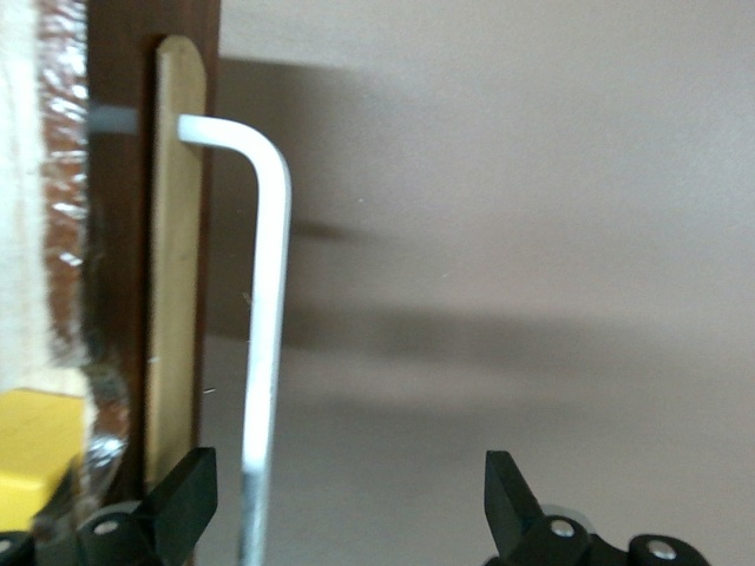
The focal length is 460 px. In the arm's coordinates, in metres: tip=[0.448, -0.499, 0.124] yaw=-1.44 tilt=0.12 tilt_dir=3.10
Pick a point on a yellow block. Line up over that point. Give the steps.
Yellow block: pixel (40, 423)
Where the gripper would land: (369, 342)
Error right in the image ~ -0.096 m
Error up in the image ~ 0.025 m (as if seen from straight overhead; perspective puts the point's pixel below the landing spot)
Image right, in the arm's axes = (cos(yaw), sin(yaw)) = (cos(-1.44), sin(-1.44)) = (0.130, -0.991)
Image up, in the arm's axes = (-sin(yaw), cos(yaw)) = (0.991, 0.130)
Move = error right * image right + error up * image up = -0.096 * (0.130, -0.991) + 0.025 * (0.991, 0.130) = (0.012, 0.098) m
Target = tip + move = (0.448, -0.499) + (0.012, 0.098) = (0.460, -0.401) m
Distance to move = sqrt(0.012**2 + 0.098**2) = 0.099 m
Lined up already (within 0.02 m)? 0.099 >= 0.02, so no
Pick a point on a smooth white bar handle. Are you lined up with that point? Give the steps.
Smooth white bar handle: pixel (201, 130)
Where the gripper would land: (369, 342)
Error right in the image ~ -0.039 m
Error up in the image ~ 0.113 m
Image right, in the arm's axes = (cos(yaw), sin(yaw)) = (cos(-1.44), sin(-1.44)) = (0.130, -0.991)
Image up, in the arm's axes = (-sin(yaw), cos(yaw)) = (0.991, 0.130)
Move = error right * image right + error up * image up = -0.039 * (0.130, -0.991) + 0.113 * (0.991, 0.130) = (0.107, 0.053) m
Target = tip + move = (0.448, -0.499) + (0.107, 0.053) = (0.555, -0.446) m
Distance to move = sqrt(0.107**2 + 0.053**2) = 0.119 m
Lined up (within 0.02 m)? 0.119 >= 0.02, so no
